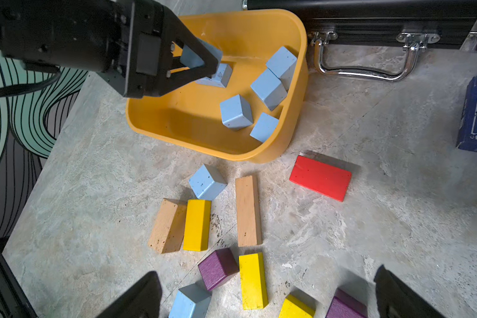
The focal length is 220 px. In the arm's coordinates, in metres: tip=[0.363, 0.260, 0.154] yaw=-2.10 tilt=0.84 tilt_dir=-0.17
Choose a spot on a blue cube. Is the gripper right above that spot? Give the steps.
Blue cube: at (187, 313)
Where the gripper would land: (316, 255)
Gap right in the picture: about -0.136 m
Gap up in the picture: about -0.059 m
Picture right, in the arm's axes = (cos(yaw), sin(yaw)) = (cos(-2.10), sin(-2.10)) = (-0.505, -0.863)
Picture up, in the arm's axes = (-sin(yaw), cos(yaw)) = (0.863, -0.505)
Move = gap right * picture right + gap up * picture up = -0.136 * (-0.505, -0.863) + (-0.059) * (0.863, -0.505) = (0.018, 0.147) m
Goal = tip + move = (0.363, 0.260) + (0.018, 0.147) = (0.381, 0.407) m
Length of the move = sqrt(0.018^2 + 0.147^2) = 0.148 m
Lined up (within 0.02 m)? 0.148 >= 0.02, so no
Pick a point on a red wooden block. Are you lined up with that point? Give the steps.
Red wooden block: at (316, 175)
Where the gripper would land: (316, 255)
Gap right in the picture: about 0.008 m
Gap up in the picture: about 0.074 m
Picture right, in the arm's axes = (cos(yaw), sin(yaw)) = (cos(-2.10), sin(-2.10)) = (-0.505, -0.863)
Picture up, in the arm's axes = (-sin(yaw), cos(yaw)) = (0.863, -0.505)
Move = gap right * picture right + gap up * picture up = 0.008 * (-0.505, -0.863) + 0.074 * (0.863, -0.505) = (0.060, -0.044) m
Goal = tip + move = (0.363, 0.260) + (0.060, -0.044) = (0.423, 0.216) m
Length of the move = sqrt(0.060^2 + (-0.044)^2) = 0.074 m
Lined up (within 0.02 m)? 0.074 >= 0.02, so no
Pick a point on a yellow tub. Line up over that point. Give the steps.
Yellow tub: at (178, 118)
Where the gripper would land: (316, 255)
Gap right in the picture: about -0.198 m
Gap up in the picture: about 0.180 m
Picture right, in the arm's axes = (cos(yaw), sin(yaw)) = (cos(-2.10), sin(-2.10)) = (-0.505, -0.863)
Picture up, in the arm's axes = (-sin(yaw), cos(yaw)) = (0.863, -0.505)
Move = gap right * picture right + gap up * picture up = -0.198 * (-0.505, -0.863) + 0.180 * (0.863, -0.505) = (0.255, 0.080) m
Goal = tip + move = (0.363, 0.260) + (0.255, 0.080) = (0.618, 0.340) m
Length of the move = sqrt(0.255^2 + 0.080^2) = 0.267 m
Lined up already (within 0.02 m)? 0.267 >= 0.02, so no
